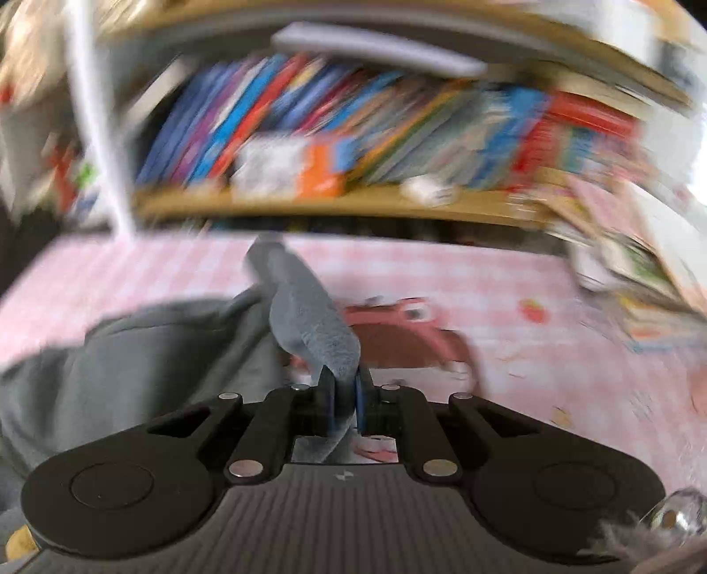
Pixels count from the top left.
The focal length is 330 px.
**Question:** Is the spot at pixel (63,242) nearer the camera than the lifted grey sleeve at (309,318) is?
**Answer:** No

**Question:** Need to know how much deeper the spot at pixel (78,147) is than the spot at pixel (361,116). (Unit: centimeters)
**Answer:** My estimate is 9.9 cm.

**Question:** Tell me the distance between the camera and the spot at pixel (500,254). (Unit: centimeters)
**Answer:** I'd say 40.2 cm.

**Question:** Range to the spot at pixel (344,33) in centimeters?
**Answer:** Depth: 26.5 cm.

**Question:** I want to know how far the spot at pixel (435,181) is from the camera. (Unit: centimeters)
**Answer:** 42.0 cm.

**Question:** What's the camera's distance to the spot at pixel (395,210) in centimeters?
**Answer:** The depth is 42.6 cm.

